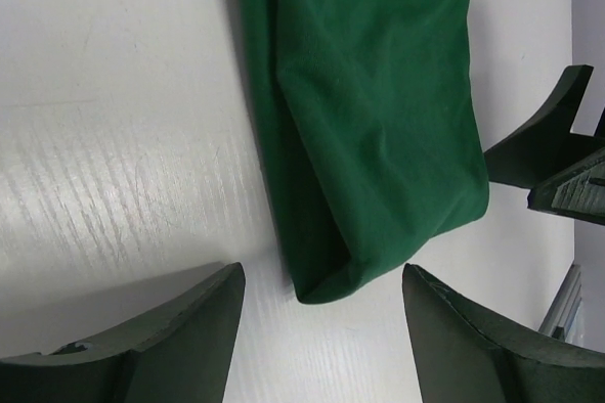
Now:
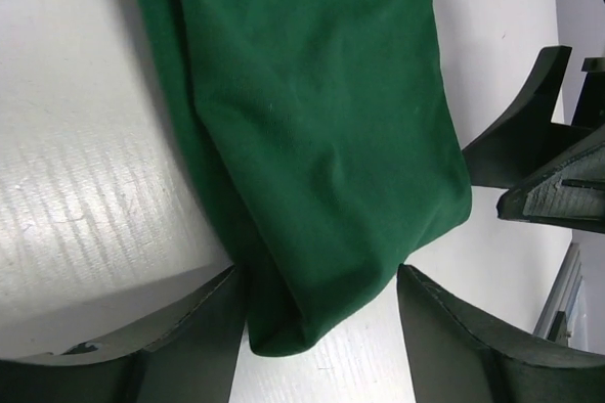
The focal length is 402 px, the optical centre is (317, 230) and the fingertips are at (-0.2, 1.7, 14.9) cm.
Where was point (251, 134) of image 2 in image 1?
[319, 102]
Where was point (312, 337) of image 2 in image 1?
[357, 281]
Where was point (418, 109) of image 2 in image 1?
[447, 109]
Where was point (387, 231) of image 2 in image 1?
[421, 203]
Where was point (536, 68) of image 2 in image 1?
[561, 82]
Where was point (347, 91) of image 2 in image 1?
[392, 82]
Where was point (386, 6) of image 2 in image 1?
[429, 14]
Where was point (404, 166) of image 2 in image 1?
[434, 154]
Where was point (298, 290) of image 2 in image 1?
[347, 238]
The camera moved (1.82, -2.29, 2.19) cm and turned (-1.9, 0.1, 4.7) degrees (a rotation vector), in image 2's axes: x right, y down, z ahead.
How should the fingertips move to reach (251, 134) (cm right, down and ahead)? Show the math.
Same point in image 1: (319, 102)
Lens distortion: small
Without the rotation = (319, 102) rotated by (1.9, -0.1, -4.7) degrees = (307, 87)
Parallax in x = 307 - 251 = 56 px
Pixels from centre = 307 - 317 = -10 px
Depth = (focal length × move right - pixels from centre × move ahead) / parallax = (402 × 1.82 - (-10) × 2.19) / 56 = (731.64 - (-21.9)) / 56 = 753.54 / 56 = 13.5 cm
Right of the camera = (x - centre x) × depth / focal length = (251 - 317) × 13.5 / 402 = -2.2 cm
Down from the camera = (y - centre y) × depth / focal length = (134 - 230) × 13.5 / 402 = -3.2 cm
Offset = (right, down, depth) - fingertips = (-2.2, -3.2, 13.5) - (-0.2, 1.7, 14.9) = (-2.0, -4.9, -1.4) cm
Would closing now pinch that exact spot? no
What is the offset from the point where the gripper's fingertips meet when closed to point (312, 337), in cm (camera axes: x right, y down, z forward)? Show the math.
Same point in image 1: (357, 281)
Lens distortion: small
Without the rotation = (357, 281) rotated by (1.9, -0.1, -4.7) degrees = (360, 264)
Parallax in y = 264 - 337 = -73 px
Pixels from centre = 264 - 230 = 34 px
Depth = (focal length × move down - pixels from centre × move ahead) / parallax = (402 × (-2.29) - 34 × 2.19) / (-73) = (-920.58 - 74.46) / (-73) = -995.04 / (-73) = 13.6 cm
Right of the camera = (x - centre x) × depth / focal length = (312 - 317) × 13.6 / 402 = -0.2 cm
Down from the camera = (y - centre y) × depth / focal length = (337 - 230) × 13.6 / 402 = 3.6 cm
Offset = (right, down, depth) - fingertips = (-0.2, 3.6, 13.6) - (-0.2, 1.7, 14.9) = (0.0, 1.9, -1.3) cm
Would closing now pinch that exact spot? yes
